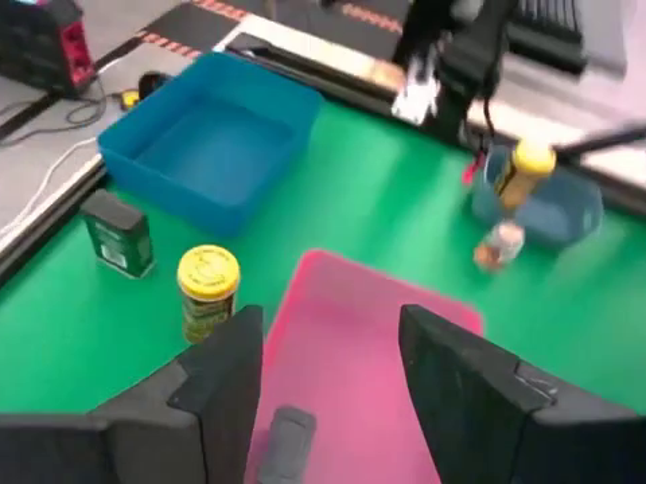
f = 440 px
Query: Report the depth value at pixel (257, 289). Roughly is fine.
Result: Roughly 19 inches from the viewpoint.
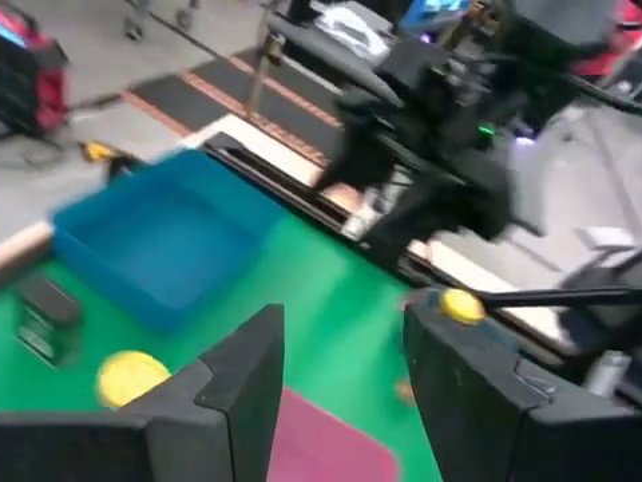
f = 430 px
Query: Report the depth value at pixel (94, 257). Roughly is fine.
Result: Roughly 18 inches from the viewpoint.
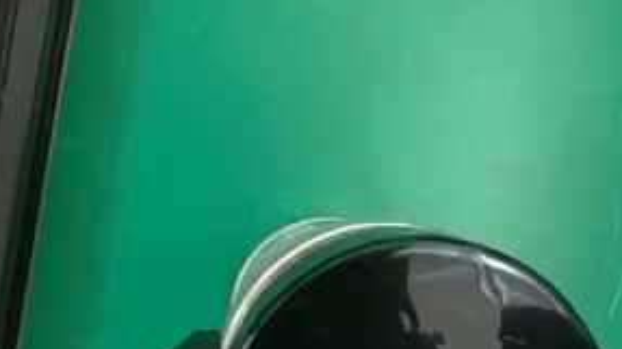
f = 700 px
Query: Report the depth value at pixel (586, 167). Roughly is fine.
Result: Roughly 8 inches from the viewpoint.
